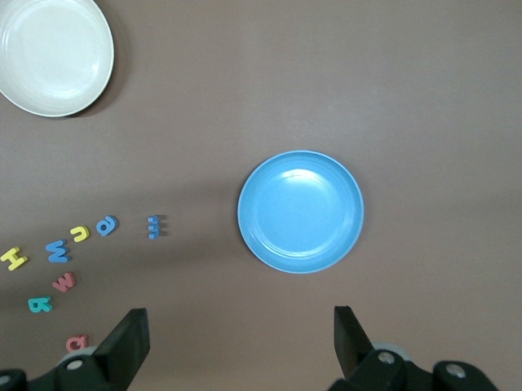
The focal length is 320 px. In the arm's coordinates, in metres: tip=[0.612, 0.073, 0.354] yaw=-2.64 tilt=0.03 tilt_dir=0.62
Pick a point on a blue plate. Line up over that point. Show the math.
Blue plate: pixel (302, 207)
Going straight down, the gripper lands at: (261, 207)
Offset right in the image ≈ 0.066 m
Offset up in the image ≈ -0.001 m
Image right, in the arm's axes = (cos(yaw), sin(yaw)) = (cos(-2.64), sin(-2.64)) = (-0.877, -0.481)
Image up, in the arm's axes = (-sin(yaw), cos(yaw)) = (0.481, -0.877)
Move = offset right × image right + offset up × image up = 0.066 × (-0.877, -0.481) + (-0.001) × (0.481, -0.877) = (-0.058, -0.031) m
Goal = tip + move = (0.612, 0.073) + (-0.058, -0.031) = (0.554, 0.042) m
Length of the move = √((-0.058)² + (-0.031)²) = 0.066 m
Lined up before moving (within 0.02 m)? 0.066 ≥ 0.02, so no
